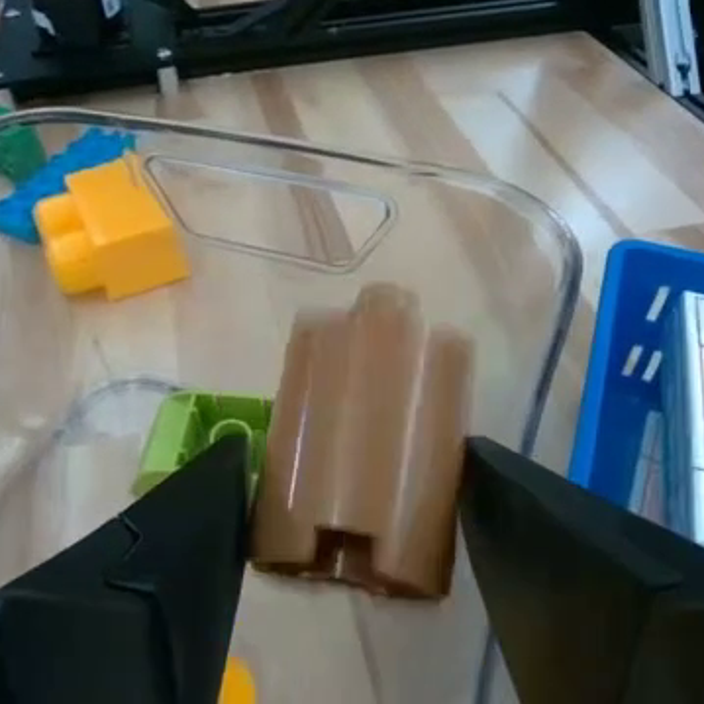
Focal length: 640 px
Estimate the camera's range to the tan ridged plastic brick near (361, 440). Round it.
9 cm

Hey, how wide's the tan ridged plastic brick near (361, 440)? Round it.
3 cm

Measure longest side of the tan ridged plastic brick near (361, 440). Round it.
4 cm

